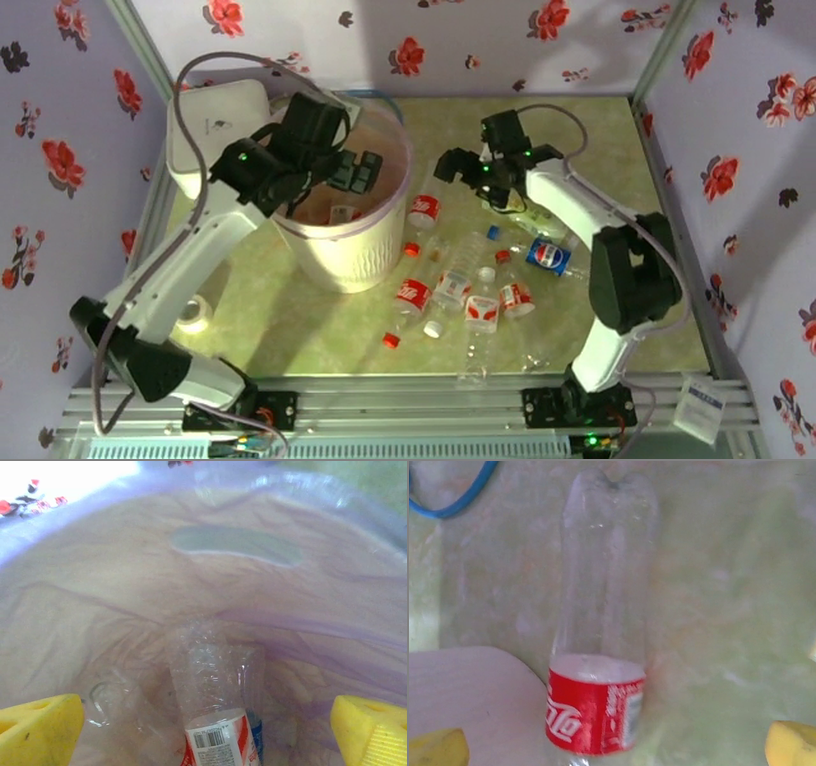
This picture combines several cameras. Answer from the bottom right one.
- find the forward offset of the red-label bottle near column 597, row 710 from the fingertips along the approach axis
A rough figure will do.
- 7 cm along the approach axis.
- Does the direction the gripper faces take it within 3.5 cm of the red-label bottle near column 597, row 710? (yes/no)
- no
